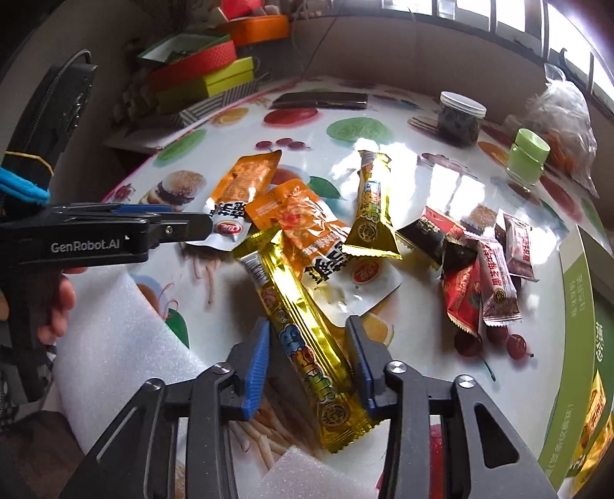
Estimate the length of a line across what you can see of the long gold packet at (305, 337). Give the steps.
Actual span ≈ 2.3 cm
Edges: (283, 348), (327, 328)
Apparent span = √((327 - 283)² + (348 - 328)²) = 48 px
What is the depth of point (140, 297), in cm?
14.8
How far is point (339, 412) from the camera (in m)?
0.087
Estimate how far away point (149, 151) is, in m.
0.359
